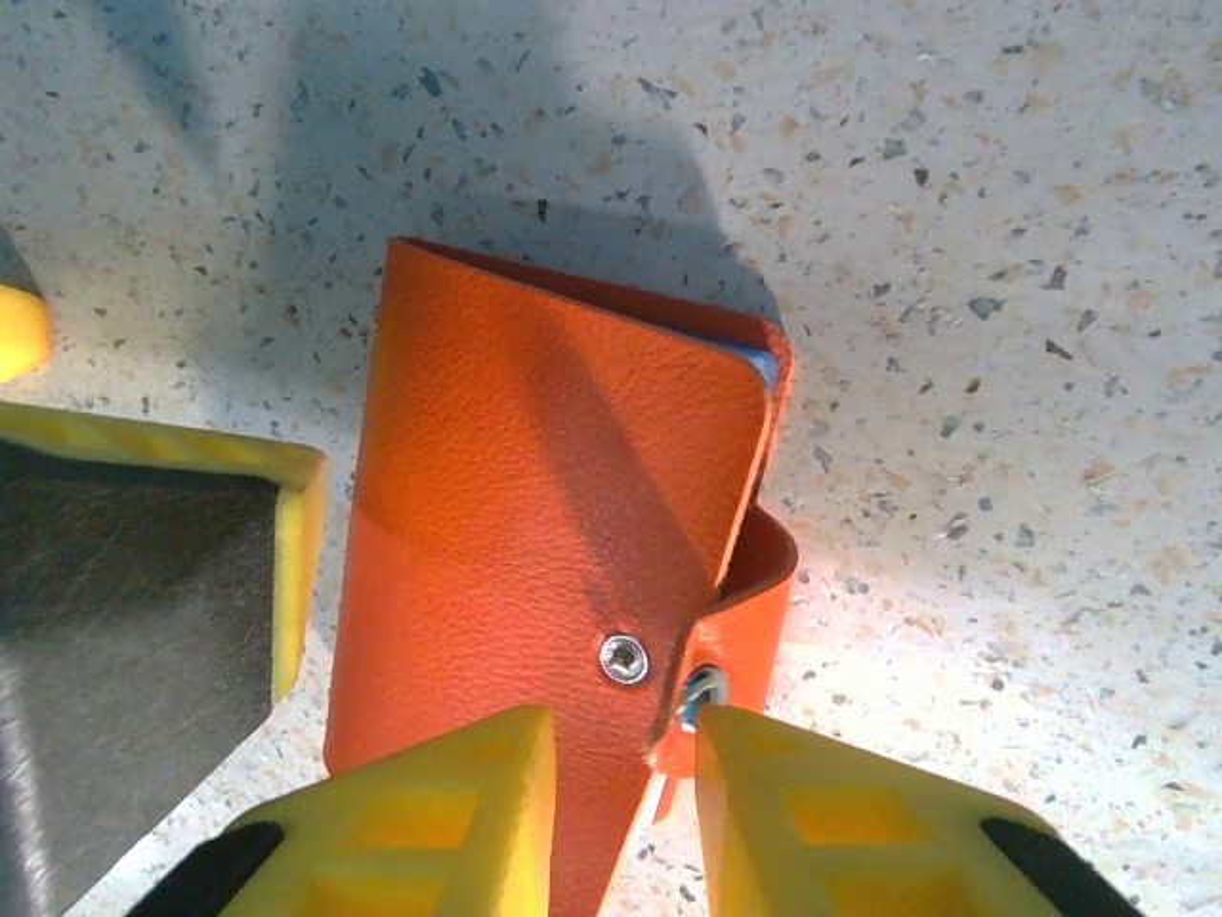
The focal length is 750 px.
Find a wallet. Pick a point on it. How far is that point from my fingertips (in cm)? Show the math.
Where the fingertips would meet: at (624, 744), depth ≈ 9.3 cm
Wallet: at (569, 430), depth ≈ 10.9 cm
Forward = object depth - fingertip depth = 10.9 - 9.3 = 1.6 cm
Right of the fingertips ≈ -0.8 cm
Down from the fingertips ≈ -4.0 cm
Straight-line distance = √(forward² + right² + down²) = √(1.6² + (-0.8)² + (-4.0)²) = 4.4 cm
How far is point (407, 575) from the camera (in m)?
0.125
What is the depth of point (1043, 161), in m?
0.103
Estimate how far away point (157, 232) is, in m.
0.153
